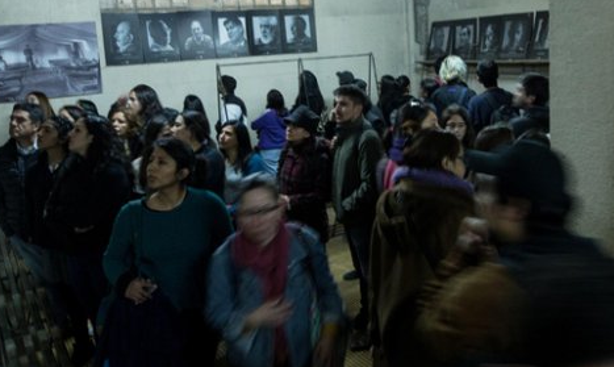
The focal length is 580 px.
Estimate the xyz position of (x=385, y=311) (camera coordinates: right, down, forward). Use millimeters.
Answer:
(358, 556, 2591)

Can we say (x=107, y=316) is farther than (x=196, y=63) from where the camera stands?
No

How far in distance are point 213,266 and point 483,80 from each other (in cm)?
433

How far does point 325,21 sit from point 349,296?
5754 mm

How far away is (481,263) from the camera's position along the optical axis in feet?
6.67

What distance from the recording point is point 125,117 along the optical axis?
219 inches

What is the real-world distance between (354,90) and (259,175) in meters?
1.47

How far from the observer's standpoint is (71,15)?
7822 millimetres

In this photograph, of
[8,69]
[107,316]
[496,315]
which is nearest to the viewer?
[496,315]

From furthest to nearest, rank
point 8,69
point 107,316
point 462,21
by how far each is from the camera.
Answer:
point 462,21 > point 8,69 > point 107,316

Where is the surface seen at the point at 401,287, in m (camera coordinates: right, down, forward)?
(0.41, 0.43, 2.47)

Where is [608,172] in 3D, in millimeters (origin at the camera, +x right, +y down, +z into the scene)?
(1227, -43, 2244)

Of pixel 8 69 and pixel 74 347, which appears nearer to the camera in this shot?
pixel 74 347

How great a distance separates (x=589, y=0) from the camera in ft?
7.05

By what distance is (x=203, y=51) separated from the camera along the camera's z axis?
860 cm

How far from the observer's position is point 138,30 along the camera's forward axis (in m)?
8.19

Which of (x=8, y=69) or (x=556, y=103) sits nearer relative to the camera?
(x=556, y=103)

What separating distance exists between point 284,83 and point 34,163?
5808mm

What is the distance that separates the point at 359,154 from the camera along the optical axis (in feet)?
11.9

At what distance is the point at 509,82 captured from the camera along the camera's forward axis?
8.47 meters

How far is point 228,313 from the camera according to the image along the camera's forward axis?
2.40 m

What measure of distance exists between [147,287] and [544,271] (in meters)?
1.91

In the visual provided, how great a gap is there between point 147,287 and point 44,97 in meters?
4.10
